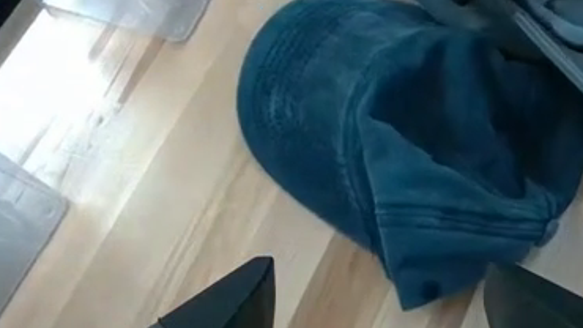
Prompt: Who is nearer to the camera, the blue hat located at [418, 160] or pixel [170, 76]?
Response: the blue hat located at [418, 160]

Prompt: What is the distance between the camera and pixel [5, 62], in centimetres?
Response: 42.2 centimetres

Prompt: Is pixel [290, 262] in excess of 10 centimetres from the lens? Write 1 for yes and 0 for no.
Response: 1

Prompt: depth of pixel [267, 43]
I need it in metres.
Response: 0.324 metres

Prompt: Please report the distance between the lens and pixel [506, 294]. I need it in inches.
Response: 3.5 inches

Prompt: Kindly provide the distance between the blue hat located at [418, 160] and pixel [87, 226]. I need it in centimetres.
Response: 22.2 centimetres

